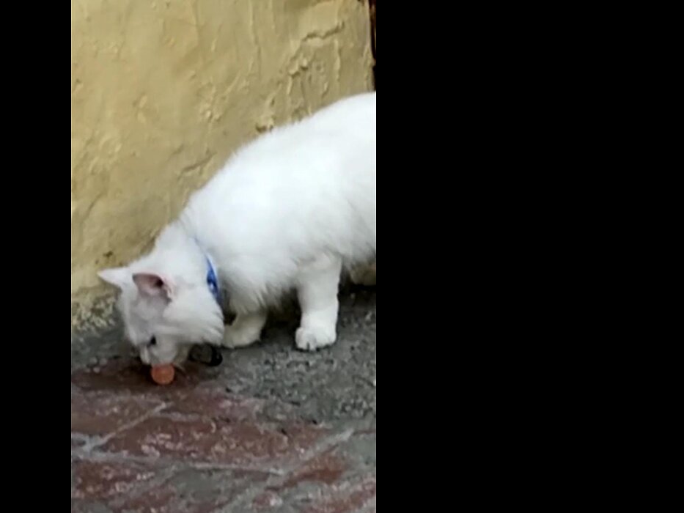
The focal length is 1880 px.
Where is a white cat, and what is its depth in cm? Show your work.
Pixel: (261, 239)
Opposite edges: (137, 347), (376, 137)
Size in pixels = sqrt((376 - 137)^2 + (347 - 137)^2) = 318 px
Real size: about 30.0 cm
Distance = focal length * real size / size in pixels = 1880 * 30.0 / 318 = 177.4 cm
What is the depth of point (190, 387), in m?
1.744
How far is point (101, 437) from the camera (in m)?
1.625
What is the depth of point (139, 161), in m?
1.937
